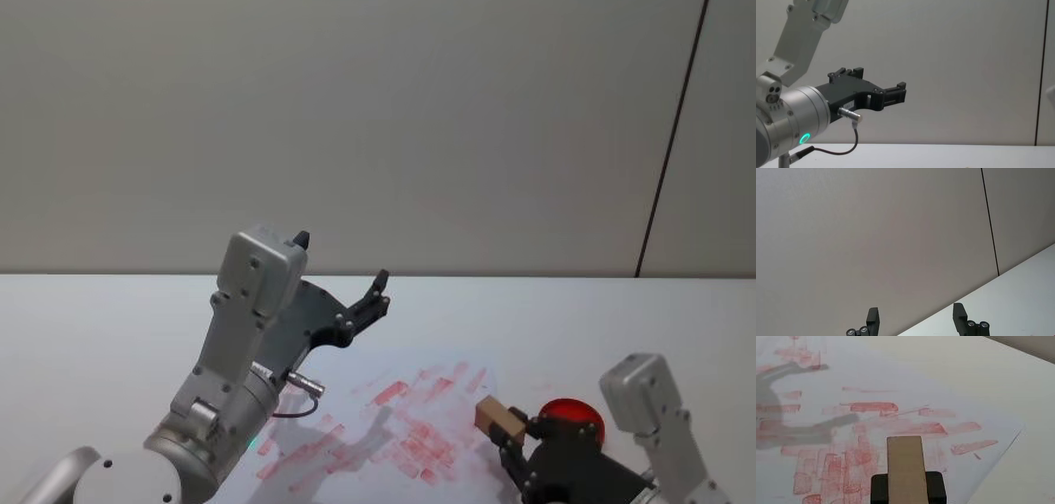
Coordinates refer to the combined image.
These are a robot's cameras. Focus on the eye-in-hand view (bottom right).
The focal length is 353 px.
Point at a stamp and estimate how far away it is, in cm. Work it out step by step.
Position in the image: (906, 485)
Endpoints: (888, 493), (927, 491)
Span in the image = sqrt((927 - 888)**2 + (493 - 491)**2) = 39 px
Real span ~ 1.7 cm
Distance = focal length * real span / span in the image = 353 * 1.7 / 39 = 15.4 cm
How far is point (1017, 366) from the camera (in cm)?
38.9
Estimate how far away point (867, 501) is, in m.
0.236
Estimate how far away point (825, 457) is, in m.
0.264
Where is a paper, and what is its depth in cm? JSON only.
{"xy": [774, 414], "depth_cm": 29.8}
